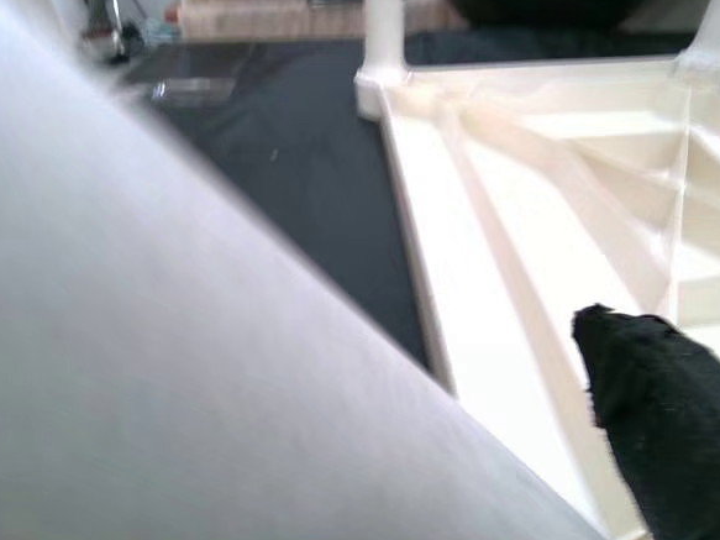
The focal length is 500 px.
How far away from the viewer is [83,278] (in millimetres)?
69

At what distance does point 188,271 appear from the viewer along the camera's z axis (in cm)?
6.2

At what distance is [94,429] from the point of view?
0.06 metres

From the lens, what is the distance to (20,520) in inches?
2.43

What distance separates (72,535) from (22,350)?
0.02 meters

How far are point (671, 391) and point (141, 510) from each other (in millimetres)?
75

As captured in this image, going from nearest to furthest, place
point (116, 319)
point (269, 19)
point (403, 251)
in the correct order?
point (116, 319) → point (403, 251) → point (269, 19)

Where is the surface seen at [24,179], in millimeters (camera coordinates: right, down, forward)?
(-48, -13, 73)

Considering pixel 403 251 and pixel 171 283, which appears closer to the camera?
pixel 171 283

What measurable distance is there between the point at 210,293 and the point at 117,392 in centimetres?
2.2

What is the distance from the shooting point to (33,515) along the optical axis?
0.06 meters

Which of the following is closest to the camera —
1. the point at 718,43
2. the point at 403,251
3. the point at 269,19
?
the point at 403,251

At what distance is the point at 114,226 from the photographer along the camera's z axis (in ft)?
0.24

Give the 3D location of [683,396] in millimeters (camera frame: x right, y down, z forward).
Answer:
(46, 18, 70)

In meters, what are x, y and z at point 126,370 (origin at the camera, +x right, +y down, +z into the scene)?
(-0.031, 0.013, 0.067)

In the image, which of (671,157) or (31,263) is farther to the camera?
(671,157)

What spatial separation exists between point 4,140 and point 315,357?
0.06 m

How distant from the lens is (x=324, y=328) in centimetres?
6.7

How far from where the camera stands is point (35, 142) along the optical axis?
0.250 feet

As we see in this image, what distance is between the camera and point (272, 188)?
401 mm

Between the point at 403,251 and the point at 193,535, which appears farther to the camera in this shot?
the point at 403,251

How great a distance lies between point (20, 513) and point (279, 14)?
97.9 centimetres

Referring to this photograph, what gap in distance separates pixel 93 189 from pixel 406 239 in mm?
267
